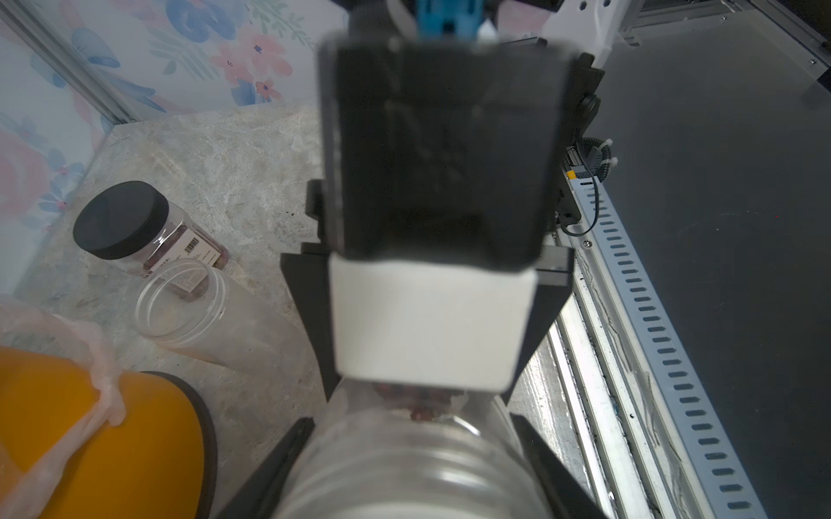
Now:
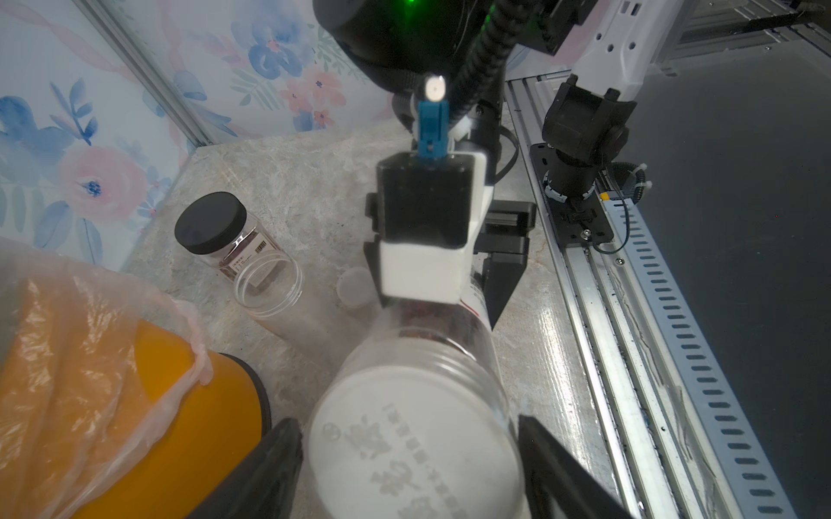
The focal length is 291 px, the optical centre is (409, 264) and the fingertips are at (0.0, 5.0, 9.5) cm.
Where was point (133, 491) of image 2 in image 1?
out of view
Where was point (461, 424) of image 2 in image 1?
out of view
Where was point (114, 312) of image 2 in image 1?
out of view
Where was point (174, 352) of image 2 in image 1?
[72, 388]
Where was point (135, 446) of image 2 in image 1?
out of view
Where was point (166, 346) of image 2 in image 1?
[59, 382]
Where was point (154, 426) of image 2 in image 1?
[27, 503]
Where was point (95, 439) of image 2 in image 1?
out of view
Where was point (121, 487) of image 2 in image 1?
out of view
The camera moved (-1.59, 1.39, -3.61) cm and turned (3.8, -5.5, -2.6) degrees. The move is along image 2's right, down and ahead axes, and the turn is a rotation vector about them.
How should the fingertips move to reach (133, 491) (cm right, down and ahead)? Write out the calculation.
In image 1: out of view, so can't triangulate
Estimated depth ≈ 19.0 cm
Right of the camera ≈ -18.1 cm
Down from the camera ≈ 14.0 cm
Offset = (right, down, depth) - fingertips = (-18.1, 14.0, 19.0) - (0.0, 5.0, 9.5) = (-18.1, 9.0, 9.5) cm
Would the fingertips close on that exact spot? no
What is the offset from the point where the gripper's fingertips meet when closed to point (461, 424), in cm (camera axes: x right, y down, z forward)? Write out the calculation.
In image 1: out of view, so can't triangulate
Estimated depth ≈ 7.8 cm
Right of the camera ≈ 1.4 cm
Down from the camera ≈ 4.1 cm
Offset = (right, down, depth) - fingertips = (1.4, 4.1, 7.8) - (0.0, 5.0, 9.5) = (1.4, -0.9, -1.7) cm
Would the fingertips close on that exact spot? maybe
